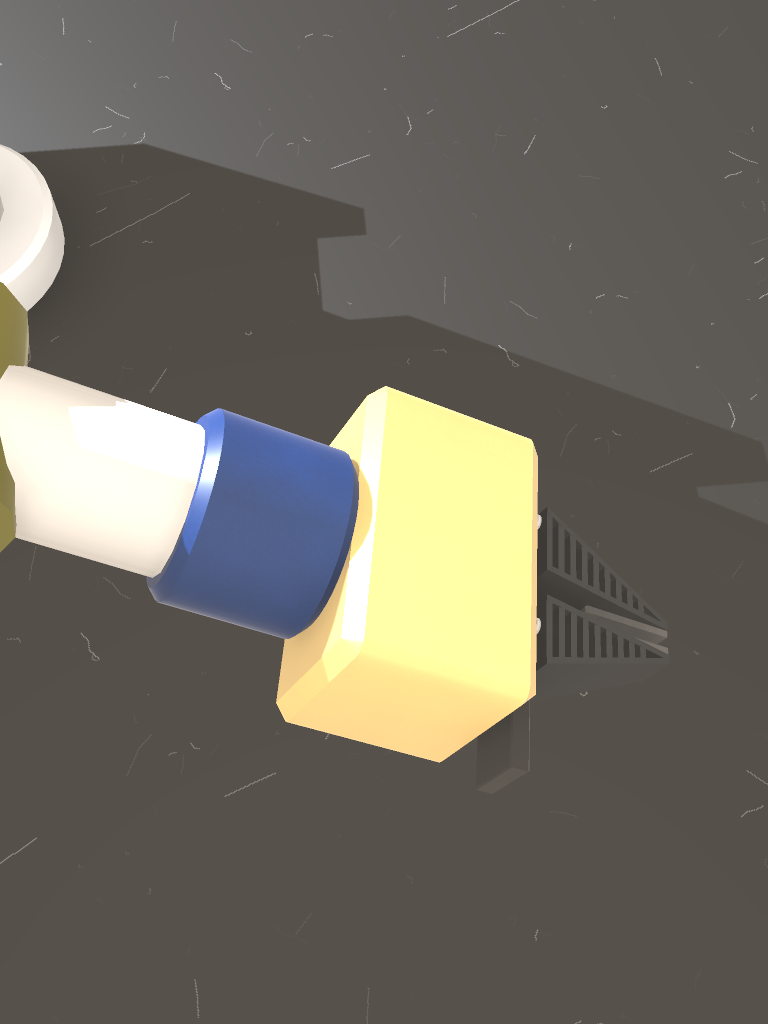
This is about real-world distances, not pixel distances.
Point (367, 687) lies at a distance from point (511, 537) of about 6 centimeters.
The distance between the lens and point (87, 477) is 31 centimeters.
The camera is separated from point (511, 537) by 34 centimeters.
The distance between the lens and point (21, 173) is 68 centimeters.
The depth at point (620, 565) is 61 centimeters.
